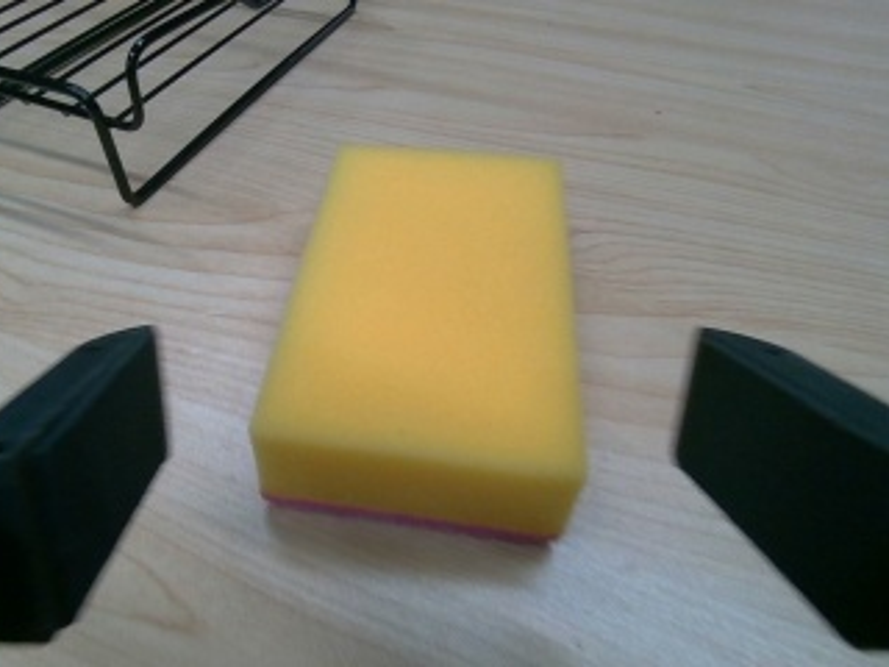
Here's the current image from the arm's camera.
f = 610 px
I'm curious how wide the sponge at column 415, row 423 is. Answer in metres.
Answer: 0.066m
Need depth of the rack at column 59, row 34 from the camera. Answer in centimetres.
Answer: 31.8cm
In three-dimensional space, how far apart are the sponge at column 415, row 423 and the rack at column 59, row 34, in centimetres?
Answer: 31.6cm
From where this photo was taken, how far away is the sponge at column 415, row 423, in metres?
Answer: 0.122m
